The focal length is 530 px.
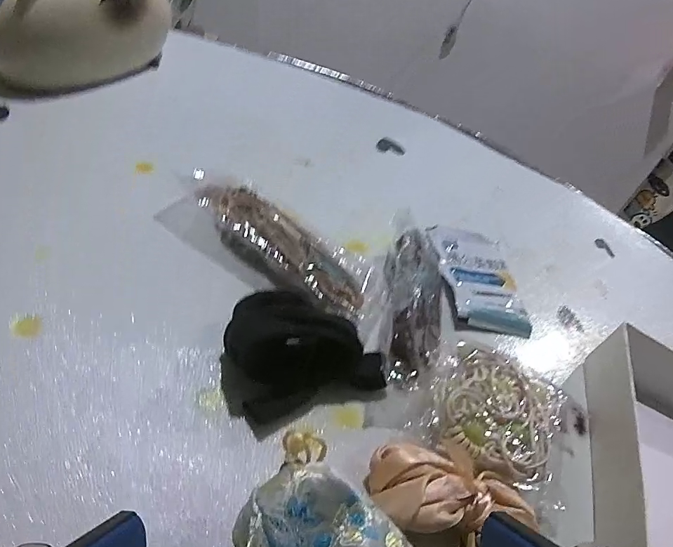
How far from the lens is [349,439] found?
266 millimetres

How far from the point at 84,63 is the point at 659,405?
1.890 ft

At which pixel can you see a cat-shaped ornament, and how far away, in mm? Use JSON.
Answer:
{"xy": [78, 20], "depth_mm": 372}

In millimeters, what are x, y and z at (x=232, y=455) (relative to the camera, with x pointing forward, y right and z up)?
(238, -50, -87)

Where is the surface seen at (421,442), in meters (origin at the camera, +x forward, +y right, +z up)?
(0.279, 0.048, -0.093)

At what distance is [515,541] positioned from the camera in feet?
0.375

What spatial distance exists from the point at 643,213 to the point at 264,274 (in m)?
1.321

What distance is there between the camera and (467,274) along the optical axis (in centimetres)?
39.0

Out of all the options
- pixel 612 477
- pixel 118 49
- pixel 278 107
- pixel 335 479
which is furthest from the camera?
pixel 278 107

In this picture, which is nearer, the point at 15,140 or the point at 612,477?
the point at 612,477

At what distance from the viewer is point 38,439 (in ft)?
0.686

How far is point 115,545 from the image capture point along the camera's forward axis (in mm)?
108

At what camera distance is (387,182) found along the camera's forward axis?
453 millimetres

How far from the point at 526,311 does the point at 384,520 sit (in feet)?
0.879

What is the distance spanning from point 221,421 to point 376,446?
0.084 metres

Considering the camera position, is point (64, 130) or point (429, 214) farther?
point (429, 214)

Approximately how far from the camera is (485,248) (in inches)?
16.57

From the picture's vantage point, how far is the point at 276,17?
111.9cm

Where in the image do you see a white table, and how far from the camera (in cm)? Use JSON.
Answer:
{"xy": [35, 277], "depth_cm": 27.1}
